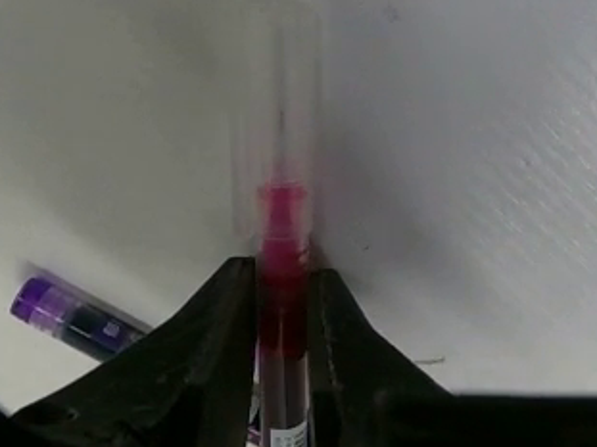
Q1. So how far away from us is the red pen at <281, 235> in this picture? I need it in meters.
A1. That's 0.142 m.

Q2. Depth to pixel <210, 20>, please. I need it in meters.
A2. About 0.128 m.

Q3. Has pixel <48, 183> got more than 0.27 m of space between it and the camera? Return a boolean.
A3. false

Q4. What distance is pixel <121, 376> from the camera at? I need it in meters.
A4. Roughly 0.089 m from the viewpoint.

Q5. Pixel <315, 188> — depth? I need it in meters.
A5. Maybe 0.140 m.

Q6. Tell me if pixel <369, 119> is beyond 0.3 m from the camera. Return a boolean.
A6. false

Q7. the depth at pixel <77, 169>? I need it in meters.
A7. That's 0.151 m.

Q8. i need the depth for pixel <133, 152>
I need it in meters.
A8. The camera is 0.146 m from pixel <133, 152>.

